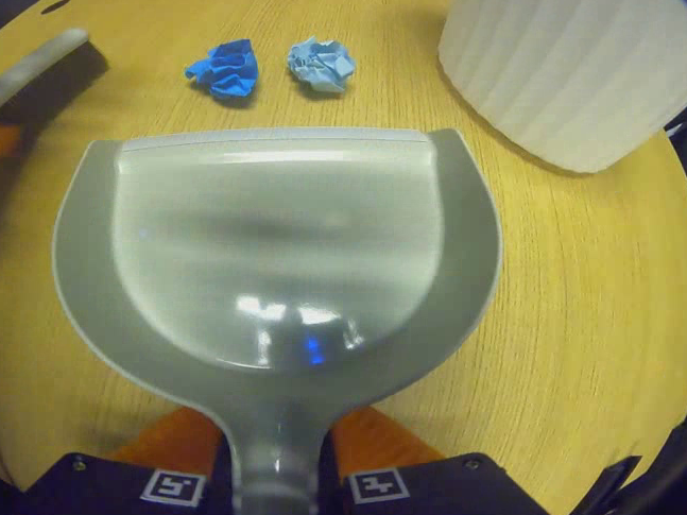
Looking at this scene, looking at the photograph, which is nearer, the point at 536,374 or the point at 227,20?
the point at 536,374

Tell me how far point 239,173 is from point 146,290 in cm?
8.4

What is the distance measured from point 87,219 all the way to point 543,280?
0.841 feet

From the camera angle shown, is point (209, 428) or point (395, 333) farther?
point (395, 333)

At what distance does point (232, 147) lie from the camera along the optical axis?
0.17 meters

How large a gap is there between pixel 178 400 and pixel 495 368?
0.498 ft

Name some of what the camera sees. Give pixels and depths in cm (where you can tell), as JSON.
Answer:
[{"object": "dark blue ball", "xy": [223, 69], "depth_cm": 16.8}, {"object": "tabletop", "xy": [593, 296]}, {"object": "white garbage bin", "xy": [567, 28]}, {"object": "broom", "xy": [19, 79], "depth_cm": 10.9}, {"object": "dustpan", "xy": [275, 245], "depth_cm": 15.9}, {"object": "pale blue ball", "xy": [322, 63], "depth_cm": 17.9}]

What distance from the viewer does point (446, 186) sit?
0.17 meters

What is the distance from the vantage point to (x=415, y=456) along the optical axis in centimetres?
8.7

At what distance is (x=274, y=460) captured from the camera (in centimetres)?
9.5

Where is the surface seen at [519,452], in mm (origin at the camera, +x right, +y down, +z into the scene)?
(110, 127, 146)

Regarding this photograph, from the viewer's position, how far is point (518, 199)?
0.651 feet

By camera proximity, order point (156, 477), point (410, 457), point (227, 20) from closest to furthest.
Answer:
point (156, 477) < point (410, 457) < point (227, 20)

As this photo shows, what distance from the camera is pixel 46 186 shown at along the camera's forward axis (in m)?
0.15

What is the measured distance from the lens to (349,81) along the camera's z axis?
21.1cm

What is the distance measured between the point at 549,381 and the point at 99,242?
263 millimetres

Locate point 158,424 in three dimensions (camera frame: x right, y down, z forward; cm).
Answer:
(-6.2, 7.0, 9.5)

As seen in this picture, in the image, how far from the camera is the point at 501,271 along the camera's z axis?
180 millimetres
